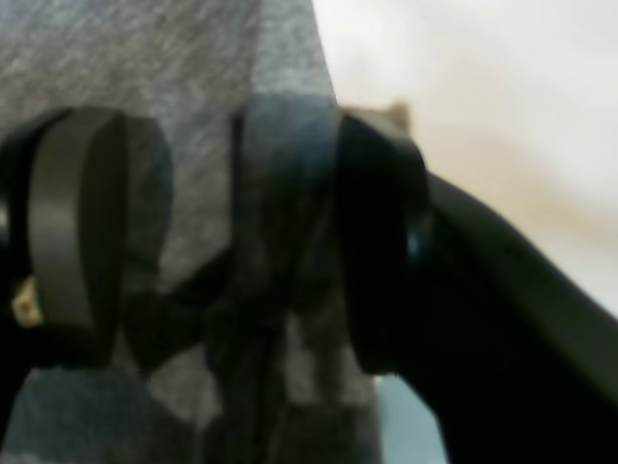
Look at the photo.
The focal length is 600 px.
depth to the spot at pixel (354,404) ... 0.127m
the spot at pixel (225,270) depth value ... 0.121m
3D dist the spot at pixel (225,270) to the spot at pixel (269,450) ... 0.040m
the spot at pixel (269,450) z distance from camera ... 0.127m
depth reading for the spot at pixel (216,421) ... 0.127m
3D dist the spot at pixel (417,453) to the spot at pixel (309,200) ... 0.060m
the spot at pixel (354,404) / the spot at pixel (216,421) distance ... 0.029m
